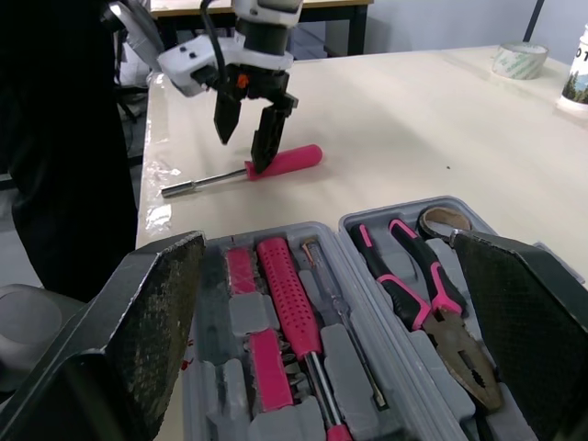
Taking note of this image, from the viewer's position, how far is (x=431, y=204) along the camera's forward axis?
31.8 centimetres

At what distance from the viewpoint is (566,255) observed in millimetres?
296

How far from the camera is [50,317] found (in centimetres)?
33.3

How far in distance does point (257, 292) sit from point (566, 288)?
197 mm

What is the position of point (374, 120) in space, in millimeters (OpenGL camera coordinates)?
(108, 135, -492)

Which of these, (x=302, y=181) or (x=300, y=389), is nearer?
(x=300, y=389)

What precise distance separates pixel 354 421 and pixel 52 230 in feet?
2.83

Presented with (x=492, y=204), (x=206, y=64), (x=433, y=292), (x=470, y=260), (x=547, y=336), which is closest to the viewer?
(x=547, y=336)

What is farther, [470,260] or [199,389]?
[199,389]

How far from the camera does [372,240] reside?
293 mm

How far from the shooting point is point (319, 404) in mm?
189

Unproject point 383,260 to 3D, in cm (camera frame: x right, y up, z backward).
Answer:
(6.7, -3.1, -27.4)

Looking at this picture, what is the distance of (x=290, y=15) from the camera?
0.961 feet

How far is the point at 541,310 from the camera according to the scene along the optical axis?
2.55 inches

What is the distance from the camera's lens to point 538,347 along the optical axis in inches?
2.59

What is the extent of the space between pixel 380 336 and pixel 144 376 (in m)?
0.18

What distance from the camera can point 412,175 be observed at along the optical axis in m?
0.39

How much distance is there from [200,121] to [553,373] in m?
0.49

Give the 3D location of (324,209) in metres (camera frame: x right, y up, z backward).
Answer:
(0.028, 0.010, -0.336)

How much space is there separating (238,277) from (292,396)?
0.09 metres

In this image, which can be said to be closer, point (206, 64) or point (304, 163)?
point (206, 64)

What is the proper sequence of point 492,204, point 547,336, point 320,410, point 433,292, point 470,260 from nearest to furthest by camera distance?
point 547,336
point 470,260
point 320,410
point 433,292
point 492,204

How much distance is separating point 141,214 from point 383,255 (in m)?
0.22
